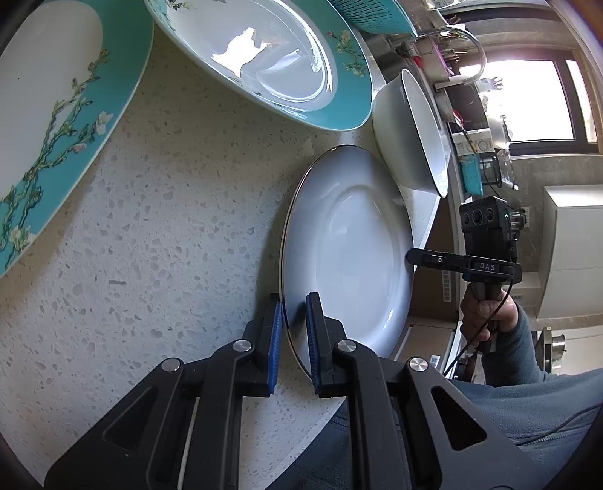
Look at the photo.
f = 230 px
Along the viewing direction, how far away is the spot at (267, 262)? 12.6 cm
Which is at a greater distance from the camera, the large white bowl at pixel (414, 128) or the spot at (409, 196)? the spot at (409, 196)
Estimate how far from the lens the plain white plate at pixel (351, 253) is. 17.1 cm
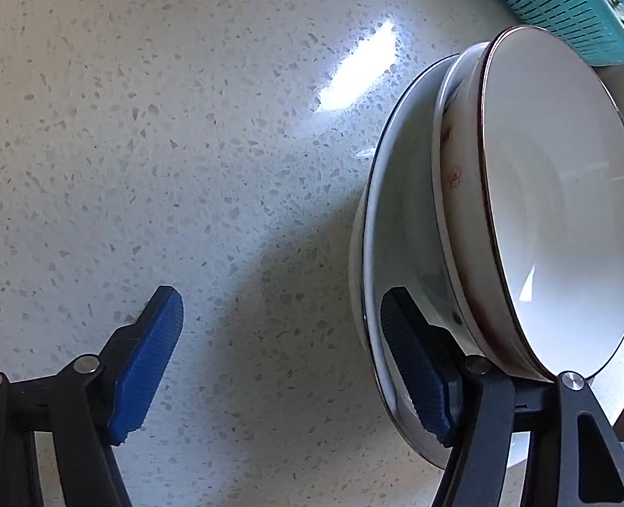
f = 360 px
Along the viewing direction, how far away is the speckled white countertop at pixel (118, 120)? 11.0 cm
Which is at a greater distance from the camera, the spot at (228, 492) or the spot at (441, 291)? the spot at (228, 492)
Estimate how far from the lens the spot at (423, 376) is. 8.3 cm
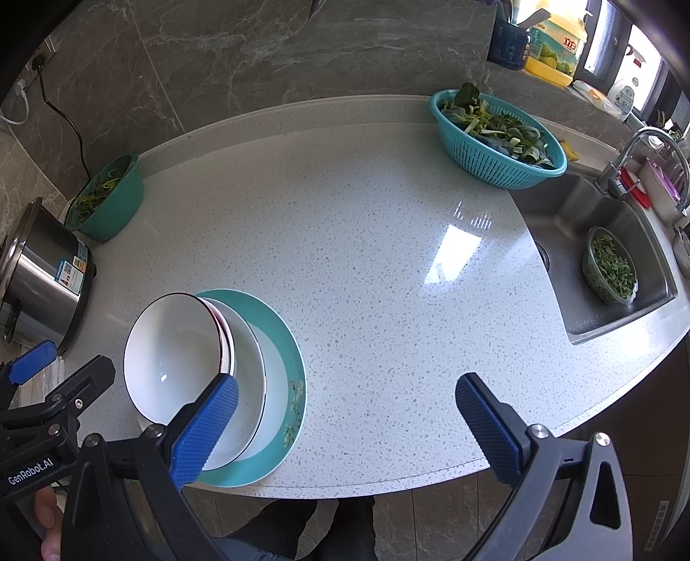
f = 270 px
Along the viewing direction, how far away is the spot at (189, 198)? 38.5 cm
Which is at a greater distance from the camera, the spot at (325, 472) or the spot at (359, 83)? the spot at (359, 83)
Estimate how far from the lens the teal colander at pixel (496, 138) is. 31.4 cm
